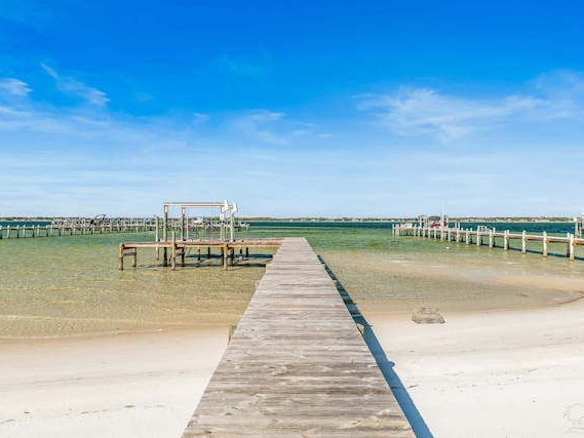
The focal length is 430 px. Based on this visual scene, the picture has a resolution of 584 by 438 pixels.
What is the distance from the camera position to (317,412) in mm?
3174

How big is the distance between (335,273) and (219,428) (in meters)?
15.1

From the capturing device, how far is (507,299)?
12233mm

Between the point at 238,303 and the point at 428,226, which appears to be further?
the point at 428,226

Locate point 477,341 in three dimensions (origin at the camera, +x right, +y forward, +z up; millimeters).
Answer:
(3218, 7476, -2118)

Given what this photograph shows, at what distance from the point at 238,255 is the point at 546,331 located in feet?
66.0

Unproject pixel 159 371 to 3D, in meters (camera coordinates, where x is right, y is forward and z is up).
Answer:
(-1.84, 5.99, -2.13)

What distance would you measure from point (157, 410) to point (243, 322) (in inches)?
65.4

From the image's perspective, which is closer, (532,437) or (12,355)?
(532,437)

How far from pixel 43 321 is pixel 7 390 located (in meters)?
4.54

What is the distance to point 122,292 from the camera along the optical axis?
13391mm

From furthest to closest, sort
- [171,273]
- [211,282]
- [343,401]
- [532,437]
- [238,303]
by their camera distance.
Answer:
[171,273] → [211,282] → [238,303] → [532,437] → [343,401]

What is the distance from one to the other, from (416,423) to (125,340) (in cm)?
553

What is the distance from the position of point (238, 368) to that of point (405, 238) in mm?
49353

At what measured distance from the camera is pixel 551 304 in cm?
1140

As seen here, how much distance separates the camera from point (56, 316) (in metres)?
9.91

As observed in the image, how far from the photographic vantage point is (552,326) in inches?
334

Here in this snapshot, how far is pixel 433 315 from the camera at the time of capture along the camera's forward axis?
8933mm

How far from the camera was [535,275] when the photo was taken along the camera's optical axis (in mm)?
17668

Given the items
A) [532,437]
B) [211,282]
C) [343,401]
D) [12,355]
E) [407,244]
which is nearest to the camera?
[343,401]

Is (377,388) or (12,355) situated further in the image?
(12,355)

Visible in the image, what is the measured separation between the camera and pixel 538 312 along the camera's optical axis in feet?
33.2

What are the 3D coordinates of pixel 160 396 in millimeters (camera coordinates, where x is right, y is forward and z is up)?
(-1536, 5040, -2078)
